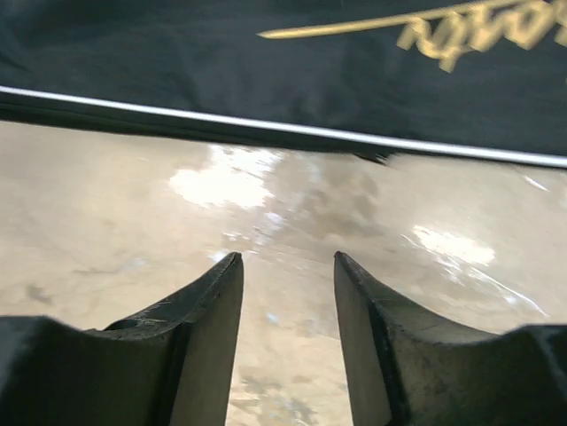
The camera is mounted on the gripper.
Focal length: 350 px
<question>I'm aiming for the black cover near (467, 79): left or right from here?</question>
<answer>right</answer>
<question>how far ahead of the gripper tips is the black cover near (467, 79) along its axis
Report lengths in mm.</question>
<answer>50</answer>
